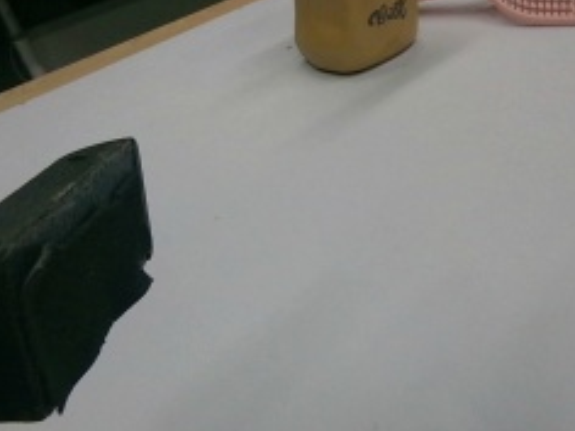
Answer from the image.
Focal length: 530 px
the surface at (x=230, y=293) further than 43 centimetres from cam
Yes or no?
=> no
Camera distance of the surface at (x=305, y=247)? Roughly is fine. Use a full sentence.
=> The distance between the lens and the surface at (x=305, y=247) is 22 centimetres.
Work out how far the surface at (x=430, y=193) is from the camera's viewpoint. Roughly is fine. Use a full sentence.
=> From the lens, the surface at (x=430, y=193) is about 23 centimetres away.
